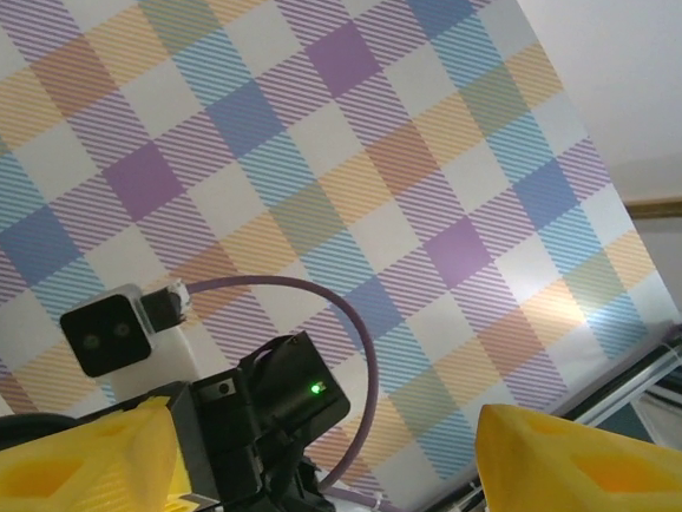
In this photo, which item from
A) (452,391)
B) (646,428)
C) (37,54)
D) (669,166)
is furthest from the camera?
(646,428)

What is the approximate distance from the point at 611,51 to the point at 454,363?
180.1cm

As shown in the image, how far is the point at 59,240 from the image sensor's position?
25.55 inches

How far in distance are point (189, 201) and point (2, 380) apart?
37.3 cm

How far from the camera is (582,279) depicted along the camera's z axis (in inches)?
31.18

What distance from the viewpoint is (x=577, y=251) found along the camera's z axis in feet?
2.581

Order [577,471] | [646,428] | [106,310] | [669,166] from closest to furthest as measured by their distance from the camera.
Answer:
[577,471] < [106,310] < [669,166] < [646,428]

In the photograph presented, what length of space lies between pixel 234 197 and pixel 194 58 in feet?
0.695

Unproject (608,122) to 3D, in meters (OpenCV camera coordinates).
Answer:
(1.244, -0.624, 2.197)

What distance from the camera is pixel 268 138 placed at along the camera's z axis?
69.4 cm

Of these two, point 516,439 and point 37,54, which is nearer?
point 516,439

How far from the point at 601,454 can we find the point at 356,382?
693mm

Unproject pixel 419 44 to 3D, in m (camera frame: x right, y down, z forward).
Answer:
(0.121, -0.328, 0.720)

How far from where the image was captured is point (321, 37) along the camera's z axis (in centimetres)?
69.6

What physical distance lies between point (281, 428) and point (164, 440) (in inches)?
10.08

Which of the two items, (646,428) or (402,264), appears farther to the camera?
(646,428)

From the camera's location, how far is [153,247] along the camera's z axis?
0.674 metres

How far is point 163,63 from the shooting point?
0.663 metres

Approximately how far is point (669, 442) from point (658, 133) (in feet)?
7.790

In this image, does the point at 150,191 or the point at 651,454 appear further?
the point at 150,191

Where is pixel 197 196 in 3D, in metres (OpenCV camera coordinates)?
(-0.214, -0.089, 0.681)

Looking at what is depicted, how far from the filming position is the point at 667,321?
0.823 meters

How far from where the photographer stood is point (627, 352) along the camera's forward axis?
814 mm
